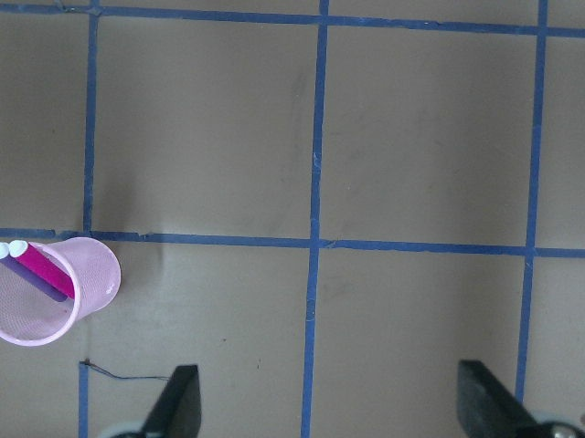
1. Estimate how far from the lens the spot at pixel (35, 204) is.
46 centimeters.
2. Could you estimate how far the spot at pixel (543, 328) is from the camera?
About 47 centimeters.
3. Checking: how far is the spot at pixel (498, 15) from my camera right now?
46 centimeters.
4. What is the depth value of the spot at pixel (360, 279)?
47 centimeters, roughly.
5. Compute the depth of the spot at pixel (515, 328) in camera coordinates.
The depth is 47 centimeters.
